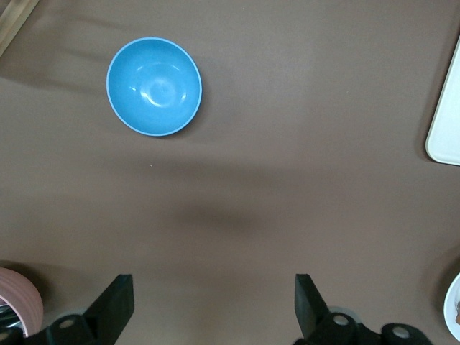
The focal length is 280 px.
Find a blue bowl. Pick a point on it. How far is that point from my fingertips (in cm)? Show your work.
Where the fingertips would meet: pixel (214, 281), depth ≈ 16.4 cm
Blue bowl: pixel (154, 79), depth ≈ 42.3 cm
Forward = object depth − fingertip depth = 42.3 − 16.4 = 25.9 cm
Right of the fingertips ≈ -10.9 cm
Down from the fingertips ≈ -20.9 cm
Straight-line distance = √(forward² + right² + down²) = √(25.9² + (-10.9)² + (-20.9)²) = 35.0 cm
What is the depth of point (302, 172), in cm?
47.6
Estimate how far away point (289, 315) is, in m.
0.539
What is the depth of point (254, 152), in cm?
46.6
